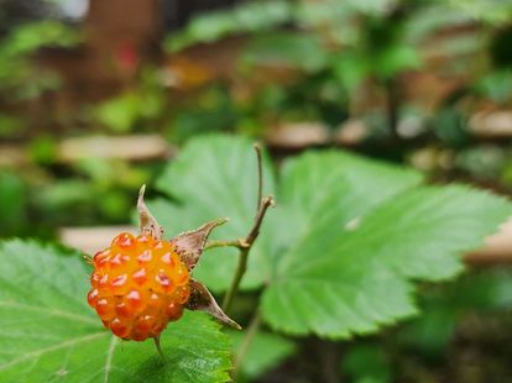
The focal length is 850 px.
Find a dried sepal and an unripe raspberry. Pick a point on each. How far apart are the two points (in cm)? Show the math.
Dried sepal: pixel (194, 242), depth ≈ 12.2 cm
Unripe raspberry: pixel (139, 286), depth ≈ 11.0 cm
Gap in the image plane ≈ 0.9 cm
Depth gap = 12.2 - 11.0 = 1.2 cm
Distance = sqrt(gap in the image plane^2 + depth gap^2) = sqrt(0.9^2 + 1.2^2) = 1.5 cm
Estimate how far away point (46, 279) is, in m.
0.138
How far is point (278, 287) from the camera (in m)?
0.160
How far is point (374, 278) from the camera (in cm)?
15.2
